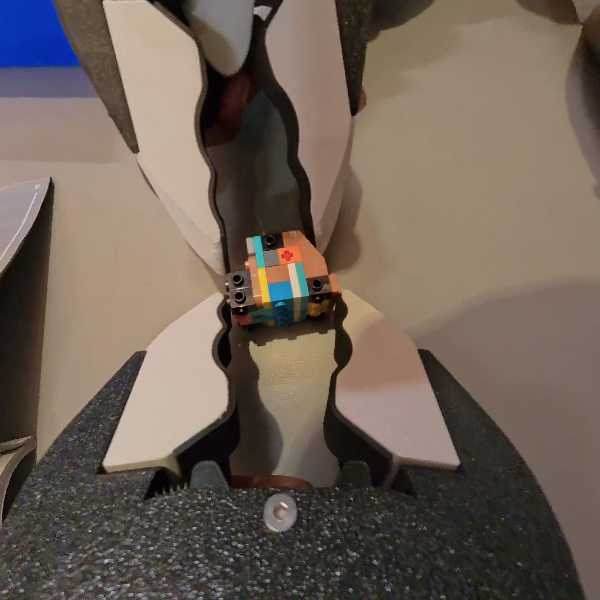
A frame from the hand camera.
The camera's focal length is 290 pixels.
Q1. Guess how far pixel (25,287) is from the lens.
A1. I'd say 162mm.

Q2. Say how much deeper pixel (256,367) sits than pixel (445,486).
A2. Something like 86mm.

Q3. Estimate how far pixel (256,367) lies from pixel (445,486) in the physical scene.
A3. It's about 100mm.

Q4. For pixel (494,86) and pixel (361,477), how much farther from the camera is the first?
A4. Depth difference is 141mm.

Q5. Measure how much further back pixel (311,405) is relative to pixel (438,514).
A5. 87mm farther.

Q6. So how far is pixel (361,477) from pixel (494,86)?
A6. Estimated: 244mm.

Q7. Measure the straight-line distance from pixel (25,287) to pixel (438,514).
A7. Around 223mm, point to point.

